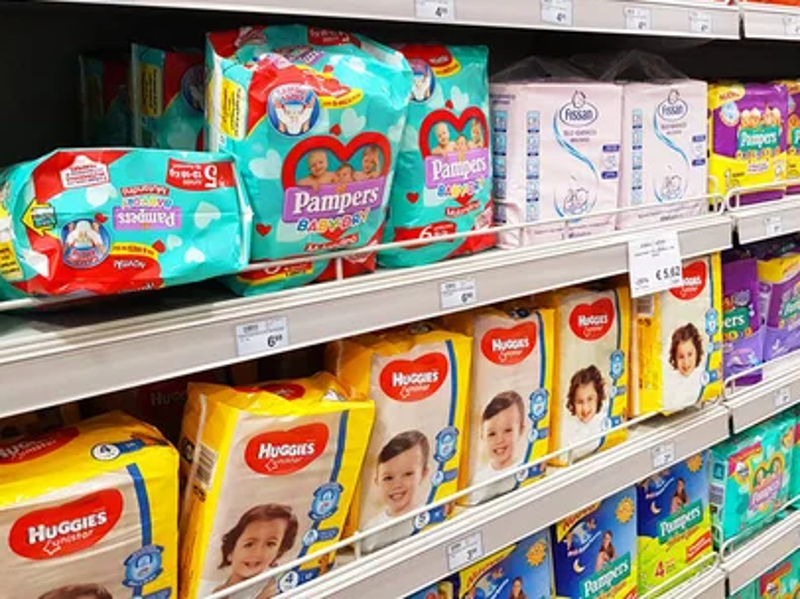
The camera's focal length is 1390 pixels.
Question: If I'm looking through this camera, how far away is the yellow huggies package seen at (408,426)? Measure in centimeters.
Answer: 205.2

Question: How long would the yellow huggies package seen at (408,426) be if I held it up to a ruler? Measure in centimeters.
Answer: 31.6

